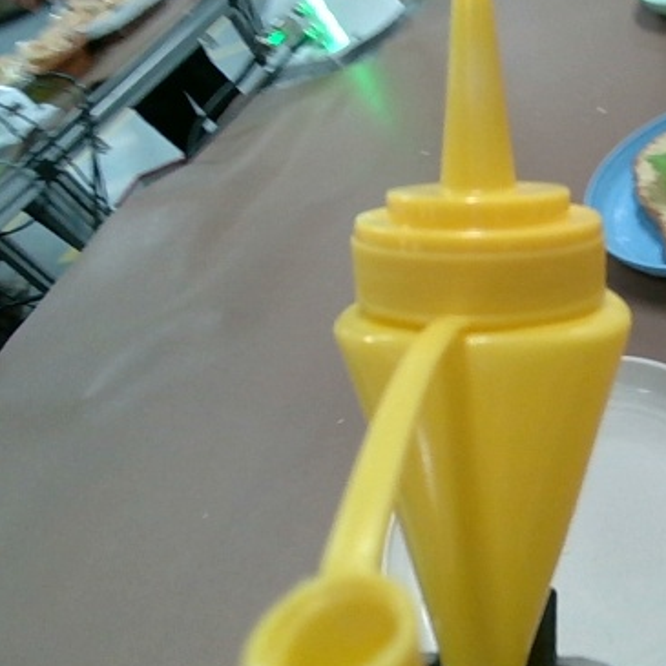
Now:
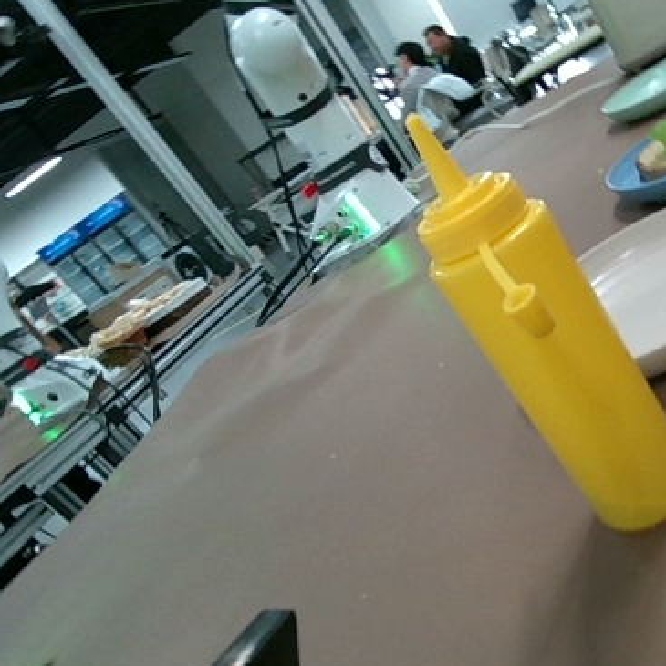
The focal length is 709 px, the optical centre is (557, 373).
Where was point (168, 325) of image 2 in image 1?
[115, 42]
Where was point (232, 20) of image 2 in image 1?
out of view
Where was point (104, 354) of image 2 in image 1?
[33, 81]
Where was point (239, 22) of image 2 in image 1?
out of view
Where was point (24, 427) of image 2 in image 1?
out of view
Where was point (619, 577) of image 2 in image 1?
out of view
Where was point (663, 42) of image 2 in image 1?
out of view
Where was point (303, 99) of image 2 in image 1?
out of view
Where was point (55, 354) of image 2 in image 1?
out of view
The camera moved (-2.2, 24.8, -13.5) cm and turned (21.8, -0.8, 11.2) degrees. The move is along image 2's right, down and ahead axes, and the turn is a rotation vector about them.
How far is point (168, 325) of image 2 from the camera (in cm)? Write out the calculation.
In image 1: (115, 42)
Lens distortion: small
Without the rotation = (115, 42) rotated by (-21.8, 0.8, -11.2) degrees = (134, 414)
Parallax in y = 414 − 325 = 89 px
Pixels from centre = 414 − 373 = 41 px
Depth = (focal length × move down − pixels from centre × move ahead) ÷ parallax = (709 × 24.8 − 41 × (-13.5)) ÷ 89 = (17583.2 − (-553.5)) ÷ 89 = 18136.7 ÷ 89 = 203.8 cm
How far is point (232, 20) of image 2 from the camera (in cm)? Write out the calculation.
In image 1: out of view, so can't triangulate
Estimated depth ≈ 107.8 cm
